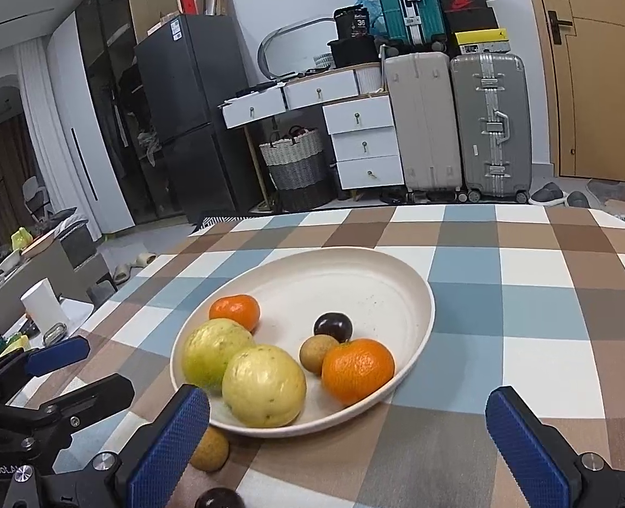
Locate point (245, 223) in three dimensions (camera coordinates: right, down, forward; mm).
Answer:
(-109, -51, 541)

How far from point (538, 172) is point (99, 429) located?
2157 millimetres

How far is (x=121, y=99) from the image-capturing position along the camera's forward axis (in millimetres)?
2004

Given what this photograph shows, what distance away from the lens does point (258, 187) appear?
2132 millimetres

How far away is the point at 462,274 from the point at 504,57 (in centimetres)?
137.6

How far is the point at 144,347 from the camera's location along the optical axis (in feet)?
0.985

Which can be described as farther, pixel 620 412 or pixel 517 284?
pixel 517 284

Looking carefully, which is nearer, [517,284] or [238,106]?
[517,284]

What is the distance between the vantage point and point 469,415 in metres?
0.151

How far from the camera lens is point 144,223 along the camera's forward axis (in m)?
2.597

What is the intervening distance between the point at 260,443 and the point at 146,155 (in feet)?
8.164

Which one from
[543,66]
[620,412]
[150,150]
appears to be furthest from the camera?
[150,150]

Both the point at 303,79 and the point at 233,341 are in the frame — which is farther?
the point at 303,79

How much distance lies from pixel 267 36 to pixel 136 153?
4.065 feet

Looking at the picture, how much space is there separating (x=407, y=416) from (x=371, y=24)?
1753 millimetres

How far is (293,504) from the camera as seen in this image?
13.3 cm

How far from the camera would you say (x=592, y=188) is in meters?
1.348

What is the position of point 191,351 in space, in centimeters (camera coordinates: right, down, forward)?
(-7.7, 5.9, 19.5)

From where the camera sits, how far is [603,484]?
38 millimetres

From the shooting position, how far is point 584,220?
0.293 metres

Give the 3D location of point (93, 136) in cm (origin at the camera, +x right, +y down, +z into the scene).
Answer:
(-183.8, -103.4, 224.6)

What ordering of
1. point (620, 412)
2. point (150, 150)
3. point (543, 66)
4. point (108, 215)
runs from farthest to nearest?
point (108, 215)
point (150, 150)
point (543, 66)
point (620, 412)

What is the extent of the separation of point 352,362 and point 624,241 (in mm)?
319
